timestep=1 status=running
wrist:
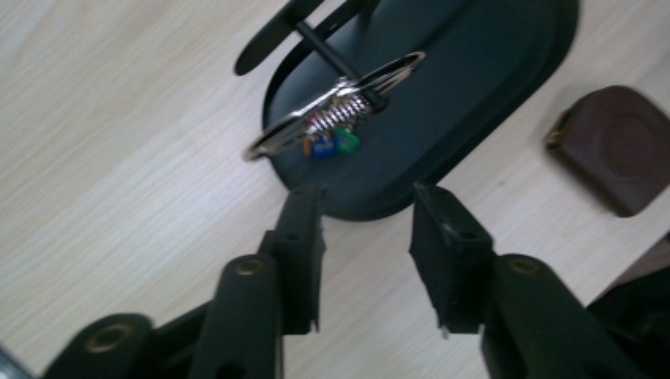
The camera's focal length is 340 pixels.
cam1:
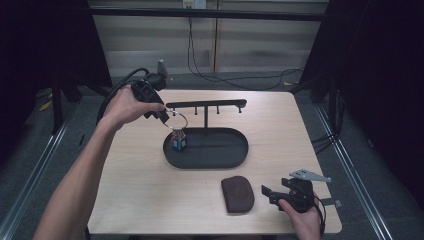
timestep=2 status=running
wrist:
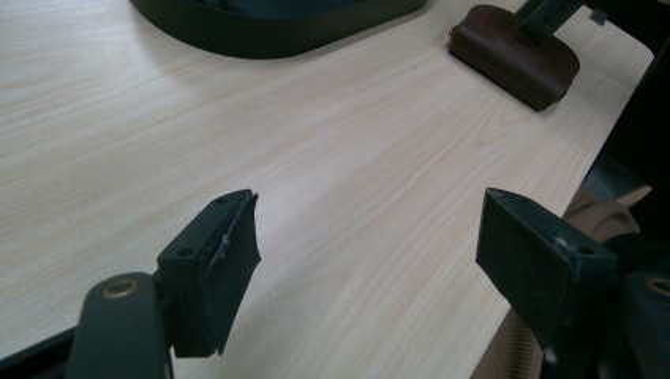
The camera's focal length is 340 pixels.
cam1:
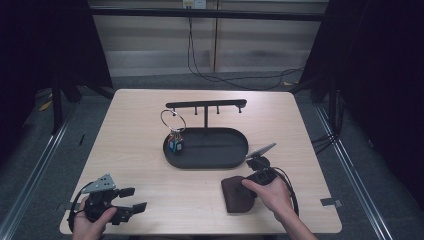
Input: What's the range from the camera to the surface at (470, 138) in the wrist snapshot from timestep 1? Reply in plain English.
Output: Around 11.9in.
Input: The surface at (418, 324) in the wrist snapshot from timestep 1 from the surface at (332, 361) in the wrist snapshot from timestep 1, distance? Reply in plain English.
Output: 3.3in
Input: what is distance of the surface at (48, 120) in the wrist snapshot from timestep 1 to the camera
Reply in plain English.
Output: It's 10.5in away.
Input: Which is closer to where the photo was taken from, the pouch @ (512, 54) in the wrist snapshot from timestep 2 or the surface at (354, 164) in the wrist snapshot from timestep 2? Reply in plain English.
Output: The surface at (354, 164) in the wrist snapshot from timestep 2 sits closer.
